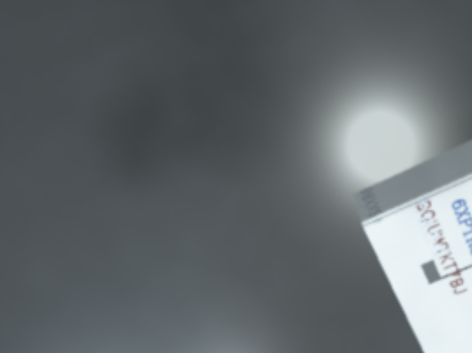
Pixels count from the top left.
How far into the scene is point (402, 212), counting from the camera in cm? Number only. 17
How far are point (402, 212) and point (333, 13) from each other in cm? Number only. 6
How far is point (338, 69) away from point (290, 177) in cm? Number only. 4
